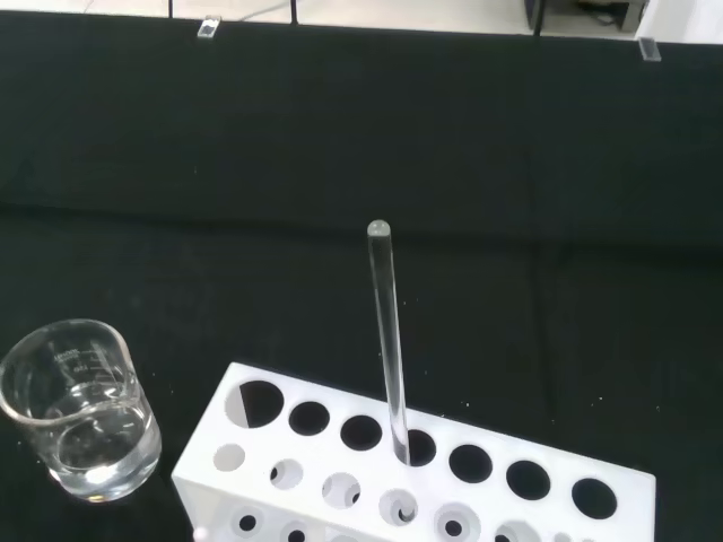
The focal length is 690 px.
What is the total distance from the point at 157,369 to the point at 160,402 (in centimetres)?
2.8

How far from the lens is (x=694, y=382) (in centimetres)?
47.9

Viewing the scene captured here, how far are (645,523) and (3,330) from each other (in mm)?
437

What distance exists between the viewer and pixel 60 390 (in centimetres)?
41.3

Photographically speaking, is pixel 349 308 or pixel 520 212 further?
pixel 520 212

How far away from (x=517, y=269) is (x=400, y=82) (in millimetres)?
277

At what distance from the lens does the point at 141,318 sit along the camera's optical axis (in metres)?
0.511

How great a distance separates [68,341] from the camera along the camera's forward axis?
39.8 cm

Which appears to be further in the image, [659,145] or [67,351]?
[659,145]

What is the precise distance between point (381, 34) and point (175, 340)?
1.513ft

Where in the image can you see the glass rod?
(388, 339)

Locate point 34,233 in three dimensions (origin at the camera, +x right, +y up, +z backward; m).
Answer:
(-0.271, 0.032, -0.571)

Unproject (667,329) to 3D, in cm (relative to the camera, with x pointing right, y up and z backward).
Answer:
(22.1, -4.2, -50.9)

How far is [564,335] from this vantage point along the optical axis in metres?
0.503

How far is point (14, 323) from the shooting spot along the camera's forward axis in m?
0.508

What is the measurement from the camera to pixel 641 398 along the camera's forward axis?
46.9cm

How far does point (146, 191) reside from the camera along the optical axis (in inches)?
23.86

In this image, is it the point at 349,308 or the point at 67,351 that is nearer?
the point at 67,351
